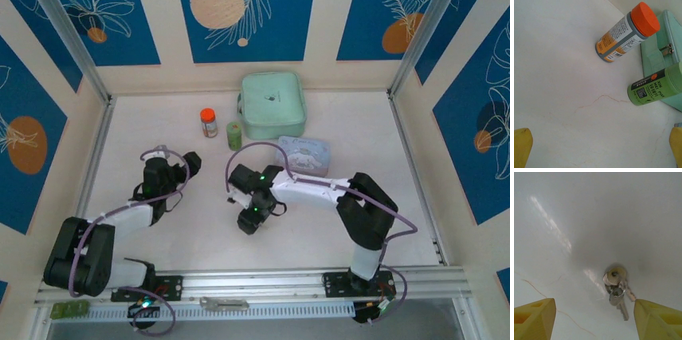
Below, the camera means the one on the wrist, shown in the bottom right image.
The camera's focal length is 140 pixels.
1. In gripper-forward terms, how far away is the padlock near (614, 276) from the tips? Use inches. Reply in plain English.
Only counting the approach direction, the padlock near (614, 276) is forward of the fingertip plane by 1.2 inches.
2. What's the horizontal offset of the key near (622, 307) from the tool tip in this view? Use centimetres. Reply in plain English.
The sideways correction needed to align the end effector with the key near (622, 307) is 2.7 centimetres to the right.
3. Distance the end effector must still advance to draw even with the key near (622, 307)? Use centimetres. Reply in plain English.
To be level with the key near (622, 307), the gripper must still advance 2.7 centimetres.
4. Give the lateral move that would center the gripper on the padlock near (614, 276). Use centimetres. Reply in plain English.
With respect to the gripper tips, the lateral displacement of the padlock near (614, 276) is 1.7 centimetres to the right.
